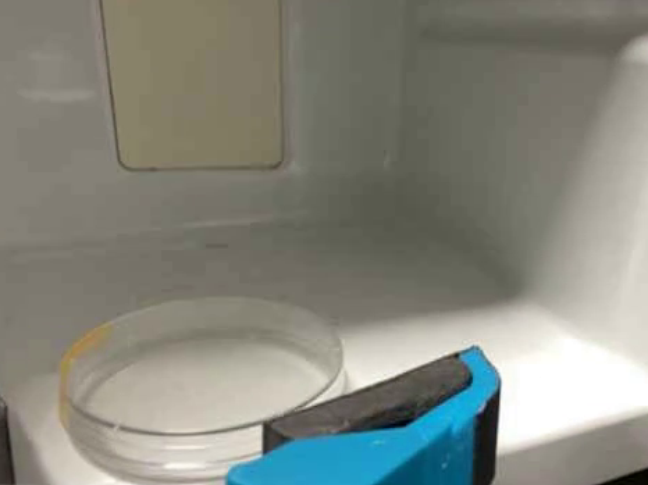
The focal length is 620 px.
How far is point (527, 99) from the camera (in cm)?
32.0
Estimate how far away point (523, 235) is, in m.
0.337
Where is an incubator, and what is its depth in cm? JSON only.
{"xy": [587, 239], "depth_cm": 28.7}
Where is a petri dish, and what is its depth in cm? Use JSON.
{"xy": [200, 380], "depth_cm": 24.9}
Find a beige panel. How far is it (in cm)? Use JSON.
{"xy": [195, 66], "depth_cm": 39.8}
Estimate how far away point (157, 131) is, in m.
0.405
